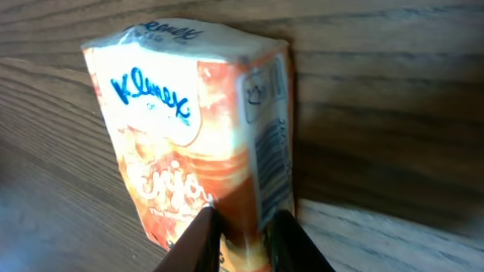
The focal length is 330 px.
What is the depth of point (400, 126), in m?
0.078
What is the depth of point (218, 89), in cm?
7.0
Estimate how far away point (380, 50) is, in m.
0.074
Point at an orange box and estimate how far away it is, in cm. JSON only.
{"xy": [192, 77], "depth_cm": 7.2}
